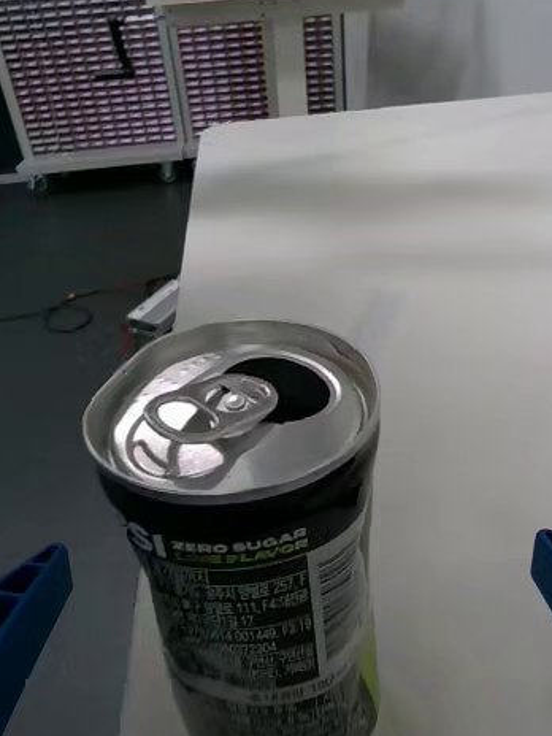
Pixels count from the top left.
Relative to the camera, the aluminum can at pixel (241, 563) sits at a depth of 9.6 centimetres.
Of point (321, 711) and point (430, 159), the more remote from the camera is point (430, 159).
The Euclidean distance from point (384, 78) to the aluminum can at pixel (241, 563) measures 257.0 centimetres.
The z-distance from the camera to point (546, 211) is 44.5 centimetres.
